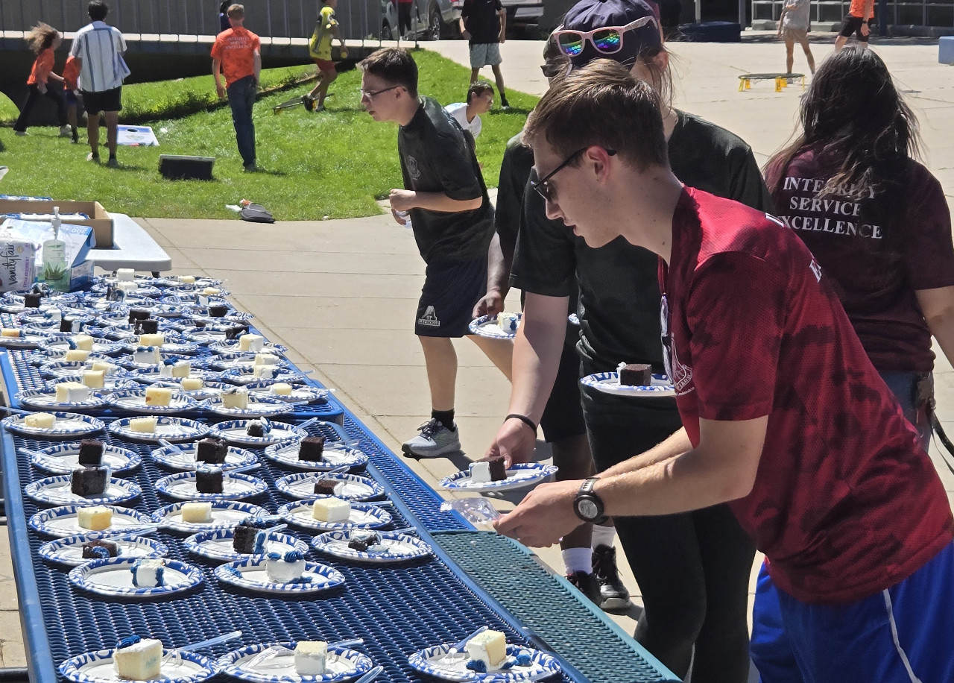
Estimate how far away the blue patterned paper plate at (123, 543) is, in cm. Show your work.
Endpoints: (42, 557), (164, 544)
Physical size ≈ 28.4 cm
Size in pixels = √((164 - 42)² + (557 - 544)²) = 123 px
Focal length ≈ 1240 px
Depth = focal length × physical size / size in pixels = 1240 × 28.4 / 123 = 286.3 cm
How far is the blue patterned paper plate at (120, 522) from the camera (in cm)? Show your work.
Endpoints: (28, 523), (149, 515)
Physical size ≈ 29.7 cm
Size in pixels = √((149 - 28)² + (523 - 515)²) = 121 px
Depth = focal length × physical size / size in pixels = 1240 × 29.7 / 121 = 304.4 cm
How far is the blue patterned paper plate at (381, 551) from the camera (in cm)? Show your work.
Endpoints: (310, 542), (432, 550)
Physical size ≈ 29.2 cm
Size in pixels = √((432 - 310)² + (550 - 542)²) = 122 px
Depth = focal length × physical size / size in pixels = 1240 × 29.2 / 122 = 296.8 cm
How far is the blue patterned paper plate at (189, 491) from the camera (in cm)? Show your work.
Endpoints: (154, 486), (267, 486)
Physical size ≈ 30.6 cm
Size in pixels = 267 - 154 = 113 px
Depth = focal length × physical size / size in pixels = 1240 × 30.6 / 113 = 335.8 cm
